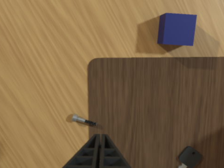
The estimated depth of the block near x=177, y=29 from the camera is 25.6 cm.
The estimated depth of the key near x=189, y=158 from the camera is 30.9 cm.
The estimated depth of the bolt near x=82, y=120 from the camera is 29.5 cm.
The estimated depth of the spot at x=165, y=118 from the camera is 30.4 cm.
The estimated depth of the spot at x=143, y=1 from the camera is 28.1 cm.
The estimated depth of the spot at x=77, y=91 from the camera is 29.8 cm.
